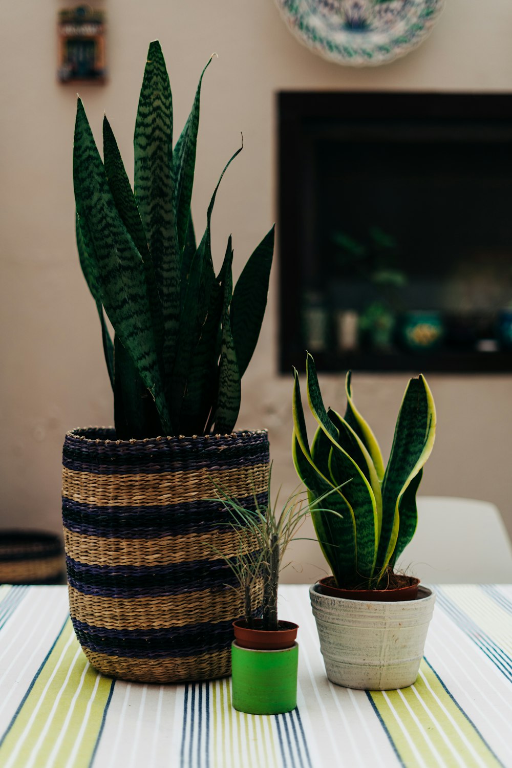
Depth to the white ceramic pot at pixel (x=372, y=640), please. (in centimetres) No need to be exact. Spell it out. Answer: one hundred nine centimetres
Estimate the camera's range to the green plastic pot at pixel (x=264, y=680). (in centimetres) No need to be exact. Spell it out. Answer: one hundred four centimetres
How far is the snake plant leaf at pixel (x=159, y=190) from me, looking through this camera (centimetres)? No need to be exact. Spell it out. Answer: one hundred seventeen centimetres
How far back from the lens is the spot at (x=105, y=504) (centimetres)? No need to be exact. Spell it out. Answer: one hundred twelve centimetres
